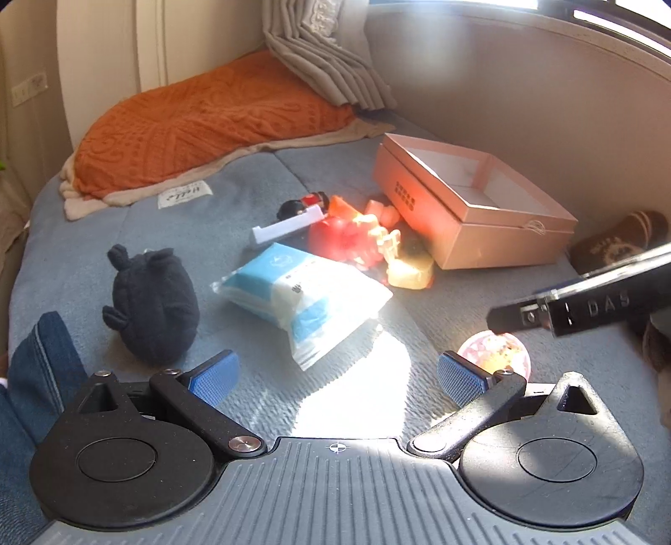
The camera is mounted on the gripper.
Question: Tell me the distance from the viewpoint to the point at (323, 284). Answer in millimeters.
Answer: Approx. 242 millimeters.

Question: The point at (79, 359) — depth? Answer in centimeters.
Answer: Approx. 19.9 centimeters.

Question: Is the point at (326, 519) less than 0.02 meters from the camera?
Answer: No.

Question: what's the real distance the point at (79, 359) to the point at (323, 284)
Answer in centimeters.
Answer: Approx. 23.1 centimeters.

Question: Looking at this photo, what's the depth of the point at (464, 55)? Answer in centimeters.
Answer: Approx. 46.5 centimeters.

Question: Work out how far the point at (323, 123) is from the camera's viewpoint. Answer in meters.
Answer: Approx. 0.580 meters.

